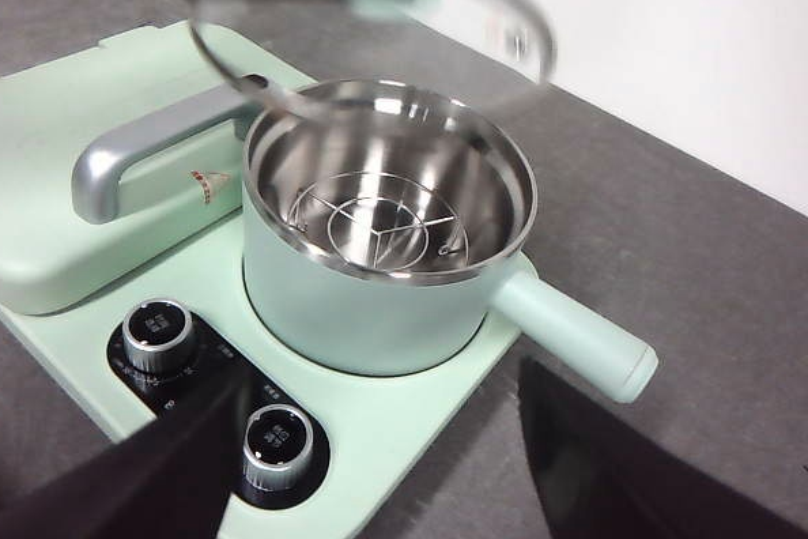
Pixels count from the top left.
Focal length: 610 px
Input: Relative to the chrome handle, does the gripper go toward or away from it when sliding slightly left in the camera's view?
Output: toward
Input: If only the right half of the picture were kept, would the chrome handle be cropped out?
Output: yes
